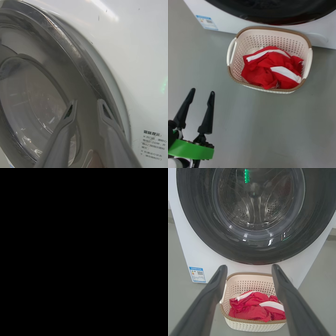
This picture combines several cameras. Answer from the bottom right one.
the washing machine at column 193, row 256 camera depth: 48.5cm
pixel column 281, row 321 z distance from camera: 36.1cm
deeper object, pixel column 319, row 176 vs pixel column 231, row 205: pixel column 231, row 205
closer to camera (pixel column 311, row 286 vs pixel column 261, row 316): pixel column 261, row 316
